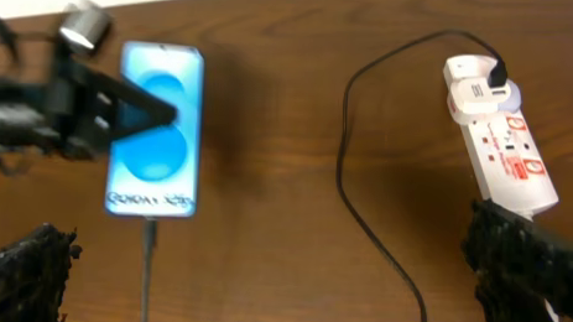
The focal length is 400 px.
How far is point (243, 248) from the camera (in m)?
0.446
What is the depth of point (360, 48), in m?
0.578
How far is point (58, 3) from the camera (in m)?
0.738
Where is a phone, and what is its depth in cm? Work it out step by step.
Position in the image: (152, 174)
Edge pixels: (149, 216), (165, 45)
Apparent span = √((165 - 149)² + (216 - 45)²) = 172 px
Real span ≈ 15.7 cm
Depth = focal length × real span / apparent span = 400 × 15.7 / 172 = 36.5 cm
